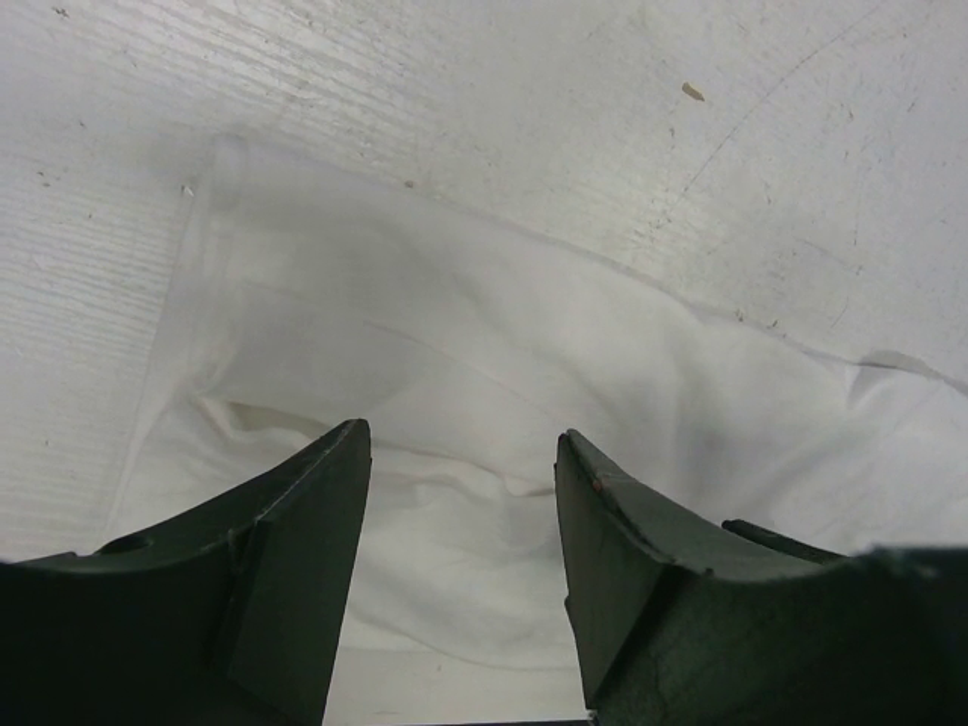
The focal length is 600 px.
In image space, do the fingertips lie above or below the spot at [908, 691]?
above
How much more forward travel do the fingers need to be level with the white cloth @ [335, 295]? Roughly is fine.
approximately 80 mm
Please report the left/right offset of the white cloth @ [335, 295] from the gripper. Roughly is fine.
left 51 mm
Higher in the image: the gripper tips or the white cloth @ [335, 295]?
the white cloth @ [335, 295]
